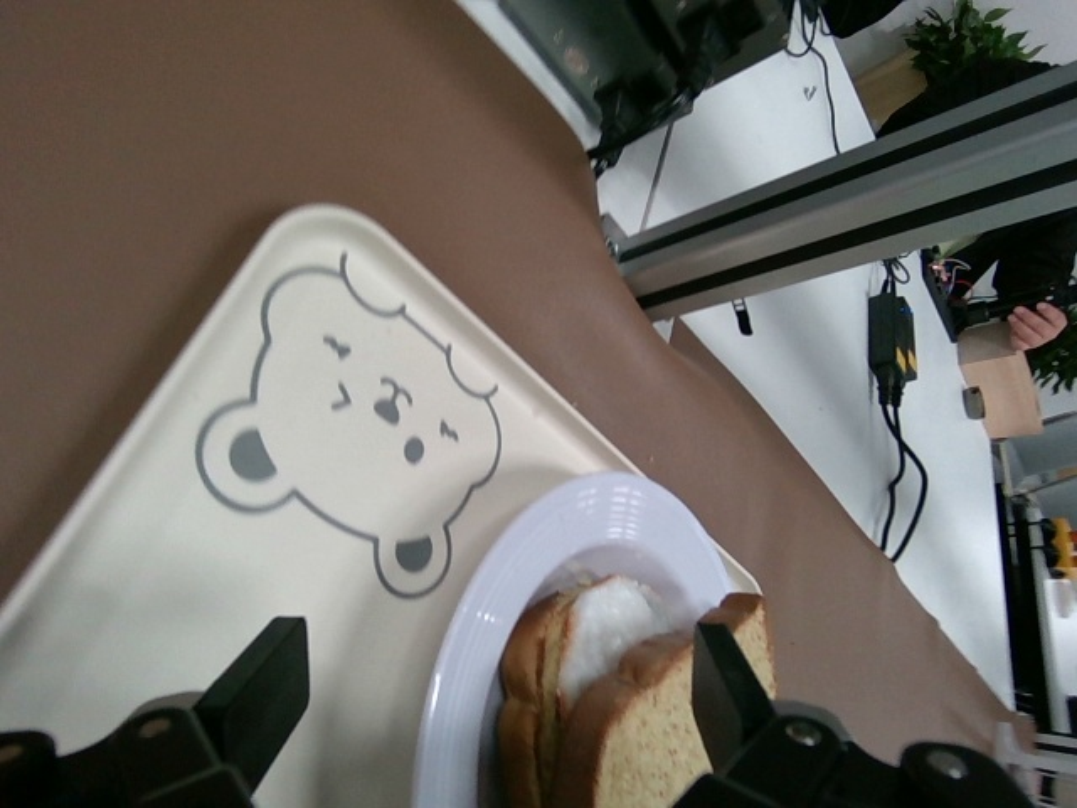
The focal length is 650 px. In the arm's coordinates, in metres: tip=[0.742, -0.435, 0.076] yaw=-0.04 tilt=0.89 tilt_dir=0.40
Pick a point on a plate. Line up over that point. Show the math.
Plate: pixel (608, 522)
Where the gripper would land: (333, 640)
Gap right in the picture ≈ 0.111 m
Gap up in the picture ≈ 0.042 m
Picture right, in the arm's axes = (cos(yaw), sin(yaw)) = (cos(-0.04), sin(-0.04)) = (0.999, -0.040)
Picture up, in the arm's axes = (-sin(yaw), cos(yaw)) = (0.040, 0.999)
Move = gap right × picture right + gap up × picture up = 0.111 × (0.999, -0.040) + 0.042 × (0.040, 0.999) = (0.113, 0.038) m
New position = tip + move = (0.742, -0.435) + (0.113, 0.038) = (0.855, -0.397) m
Distance to move = √(0.113² + 0.038²) = 0.119 m
Already lined up (within 0.02 m)? 0.119 ≥ 0.02, so no
